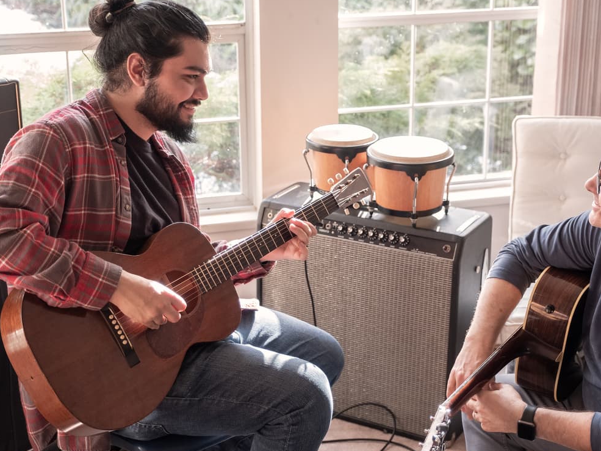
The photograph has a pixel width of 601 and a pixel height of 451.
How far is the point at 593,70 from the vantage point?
10.4 ft

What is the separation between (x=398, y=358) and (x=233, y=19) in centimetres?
139

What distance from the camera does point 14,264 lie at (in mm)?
1688

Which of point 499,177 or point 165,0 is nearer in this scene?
point 165,0

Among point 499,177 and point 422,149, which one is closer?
point 422,149

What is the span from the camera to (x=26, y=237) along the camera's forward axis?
66.2 inches

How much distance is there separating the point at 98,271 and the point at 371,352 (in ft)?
4.05

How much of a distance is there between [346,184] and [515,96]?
1655mm

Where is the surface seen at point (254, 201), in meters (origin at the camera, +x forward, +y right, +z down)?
(3.28, -0.19, -0.10)

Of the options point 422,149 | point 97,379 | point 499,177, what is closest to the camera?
point 97,379

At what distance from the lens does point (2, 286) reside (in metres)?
2.31

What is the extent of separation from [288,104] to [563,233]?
4.36ft

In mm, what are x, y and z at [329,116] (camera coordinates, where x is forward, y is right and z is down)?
(3128, 110, -418)

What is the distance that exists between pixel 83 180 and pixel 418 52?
1908 mm

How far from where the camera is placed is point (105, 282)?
5.70ft

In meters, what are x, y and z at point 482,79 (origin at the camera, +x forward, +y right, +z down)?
(3.48, 0.79, -0.63)

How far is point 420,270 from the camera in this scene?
255 centimetres

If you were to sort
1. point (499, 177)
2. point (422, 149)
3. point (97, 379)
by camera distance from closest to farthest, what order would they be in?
1. point (97, 379)
2. point (422, 149)
3. point (499, 177)

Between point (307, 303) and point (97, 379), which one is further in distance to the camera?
point (307, 303)

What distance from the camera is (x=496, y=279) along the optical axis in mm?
2119

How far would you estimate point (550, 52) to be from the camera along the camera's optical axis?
10.5ft

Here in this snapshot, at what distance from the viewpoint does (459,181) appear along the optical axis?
353 centimetres

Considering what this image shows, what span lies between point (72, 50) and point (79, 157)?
3.96ft
